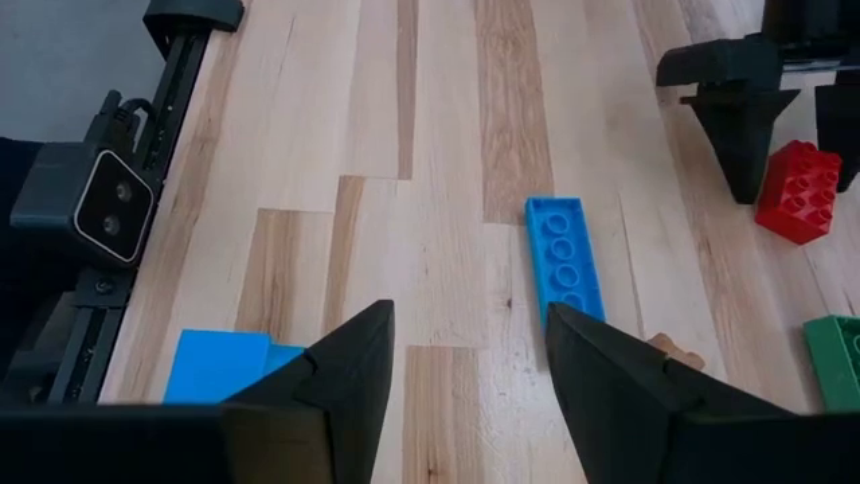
Operator: Of the blue block @ 562,260 or the red block @ 801,179, which one would someone be wrong to call the one on the right in this photo? Format: JSON
Robot: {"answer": "the blue block"}
Operator: Starting at the blue block @ 562,260 in the picture, which horizontal direction leads toward the red block @ 801,179, left or right? Format: JSON
Robot: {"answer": "right"}
